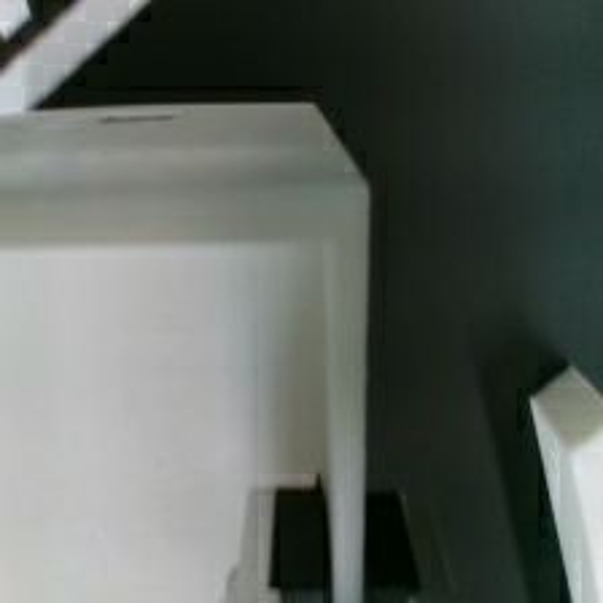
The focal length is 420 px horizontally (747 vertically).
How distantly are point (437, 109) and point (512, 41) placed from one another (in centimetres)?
3.2

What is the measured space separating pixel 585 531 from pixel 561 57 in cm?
10.8

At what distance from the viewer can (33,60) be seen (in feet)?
0.535

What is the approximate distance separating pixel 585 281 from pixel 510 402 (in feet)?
0.142

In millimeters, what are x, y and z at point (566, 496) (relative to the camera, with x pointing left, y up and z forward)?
(-111, -48, 182)

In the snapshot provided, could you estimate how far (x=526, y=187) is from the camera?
0.179 meters

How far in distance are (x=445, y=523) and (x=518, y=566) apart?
0.040m

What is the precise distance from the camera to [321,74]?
0.553 ft

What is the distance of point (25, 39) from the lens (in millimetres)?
162

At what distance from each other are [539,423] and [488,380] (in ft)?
0.082

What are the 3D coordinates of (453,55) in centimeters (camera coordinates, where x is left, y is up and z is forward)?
(-5.9, 5.4, 17.0)

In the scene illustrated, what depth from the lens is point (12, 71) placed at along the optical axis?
0.163 meters

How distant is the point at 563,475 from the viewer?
179mm

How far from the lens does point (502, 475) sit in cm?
20.0

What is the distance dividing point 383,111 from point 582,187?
0.087 m

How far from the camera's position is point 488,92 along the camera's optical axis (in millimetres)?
172

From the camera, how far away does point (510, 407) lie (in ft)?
0.637

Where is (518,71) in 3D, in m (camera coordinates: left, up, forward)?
(-0.085, 0.051, 0.172)
